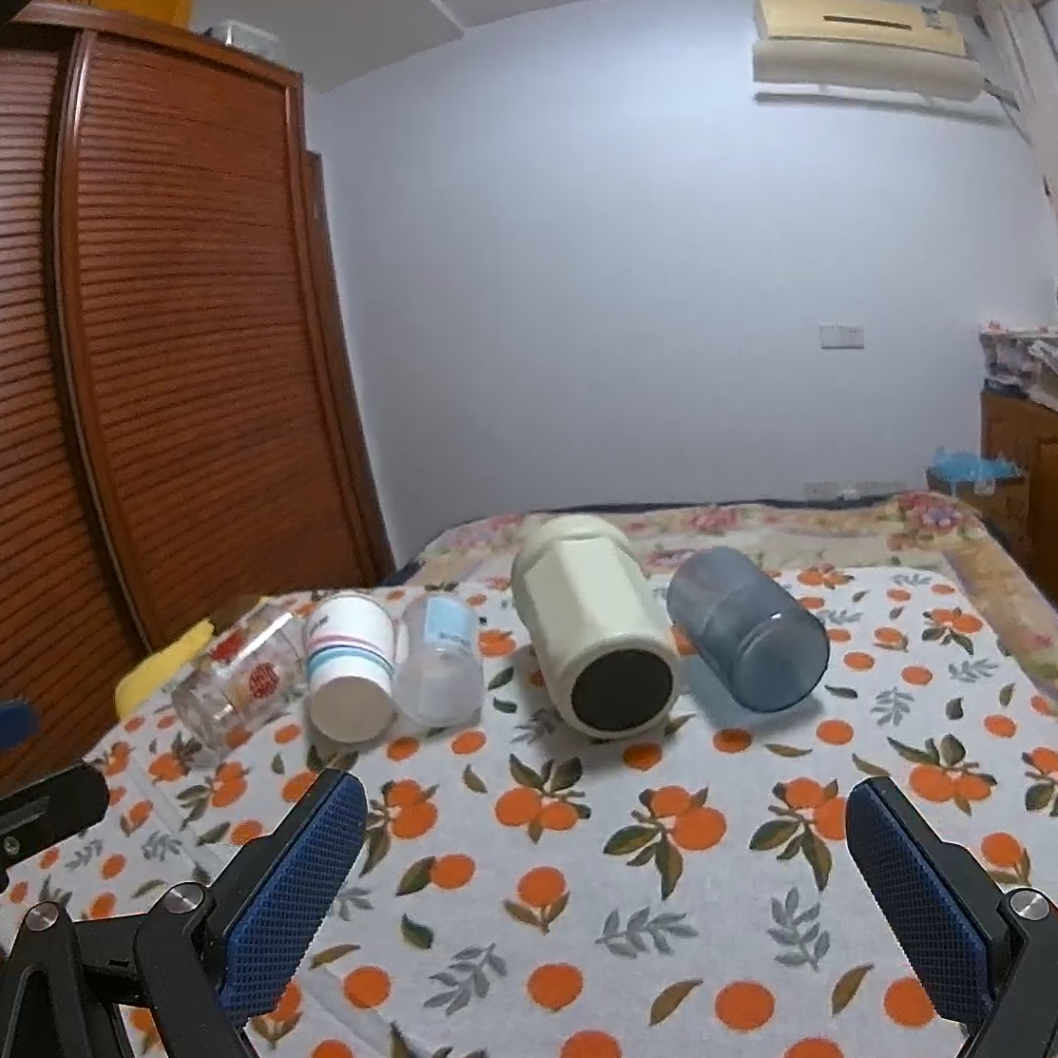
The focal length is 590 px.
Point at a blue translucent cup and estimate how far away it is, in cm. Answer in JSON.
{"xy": [746, 625], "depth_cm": 30.5}
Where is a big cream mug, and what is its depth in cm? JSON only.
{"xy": [594, 625], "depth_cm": 29.2}
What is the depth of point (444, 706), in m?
0.334
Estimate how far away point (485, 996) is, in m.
0.182
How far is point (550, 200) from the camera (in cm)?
177.5
